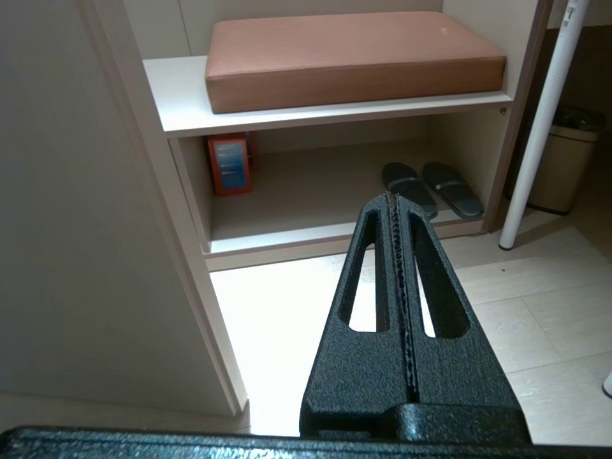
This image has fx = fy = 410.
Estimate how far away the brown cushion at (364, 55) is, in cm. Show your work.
Actual span ≈ 69.0 cm
Edges: (206, 68), (493, 45)
Apparent span = √((493 − 206)² + (68 − 45)²) = 288 px
Distance = focal length × actual span ÷ apparent span = 410 × 69.0 ÷ 288 = 98.2 cm
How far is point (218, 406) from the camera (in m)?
0.81
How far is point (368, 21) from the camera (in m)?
1.18
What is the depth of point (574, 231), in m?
1.27
